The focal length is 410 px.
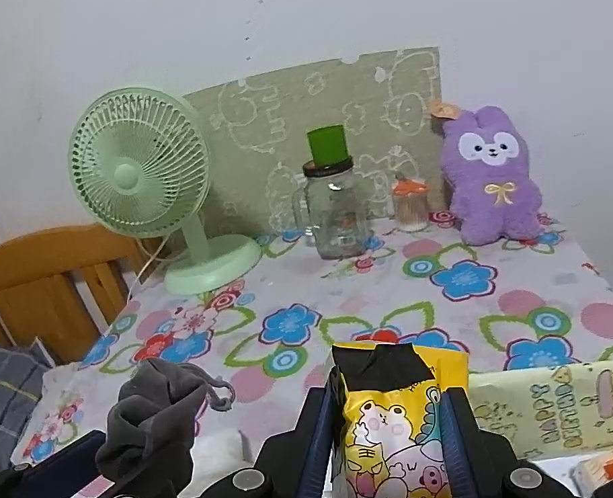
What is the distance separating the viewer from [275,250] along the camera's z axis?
0.69 meters

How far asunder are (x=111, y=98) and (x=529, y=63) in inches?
24.39

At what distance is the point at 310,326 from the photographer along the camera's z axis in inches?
18.58

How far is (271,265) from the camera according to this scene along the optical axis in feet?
2.13

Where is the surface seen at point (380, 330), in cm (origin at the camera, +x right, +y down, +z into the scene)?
(7.8, 8.7, 43.4)

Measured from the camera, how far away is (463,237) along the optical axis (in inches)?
21.98

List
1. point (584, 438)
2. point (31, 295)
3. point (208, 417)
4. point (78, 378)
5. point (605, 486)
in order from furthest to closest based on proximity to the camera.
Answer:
point (31, 295), point (78, 378), point (208, 417), point (584, 438), point (605, 486)

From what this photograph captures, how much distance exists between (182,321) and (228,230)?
26.2cm

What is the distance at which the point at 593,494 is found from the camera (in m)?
0.17

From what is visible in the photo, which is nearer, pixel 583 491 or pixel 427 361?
pixel 427 361

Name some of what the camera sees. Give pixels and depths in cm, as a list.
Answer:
- yellow cartoon-print packet (399, 468): 9.9 cm

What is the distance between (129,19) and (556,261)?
805mm

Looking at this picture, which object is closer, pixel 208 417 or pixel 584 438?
pixel 584 438

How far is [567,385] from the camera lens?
0.647ft

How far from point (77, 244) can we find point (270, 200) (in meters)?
0.45

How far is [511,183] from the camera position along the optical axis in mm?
526

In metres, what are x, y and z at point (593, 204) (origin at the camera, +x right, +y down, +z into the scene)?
(0.521, -0.097, 0.629)

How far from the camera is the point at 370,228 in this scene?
68.0 centimetres
